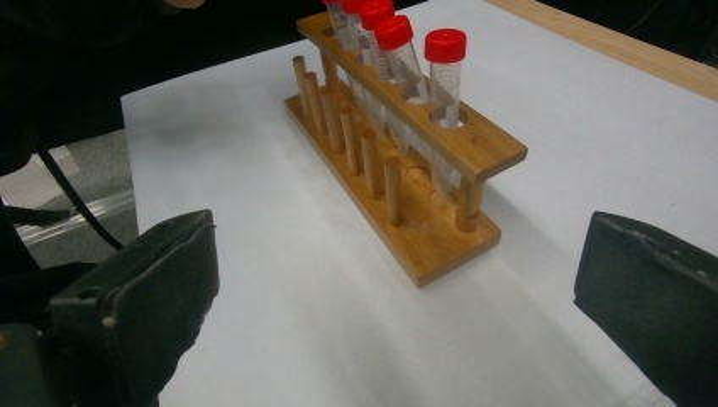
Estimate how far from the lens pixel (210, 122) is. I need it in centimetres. 38.9 centimetres.
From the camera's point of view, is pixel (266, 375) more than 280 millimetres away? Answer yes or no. No.
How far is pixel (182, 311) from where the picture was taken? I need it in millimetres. 73 millimetres.
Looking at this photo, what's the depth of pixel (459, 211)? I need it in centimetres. 23.7 centimetres.
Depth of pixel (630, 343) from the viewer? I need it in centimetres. 7.2 centimetres.
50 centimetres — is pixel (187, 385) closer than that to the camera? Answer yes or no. Yes.
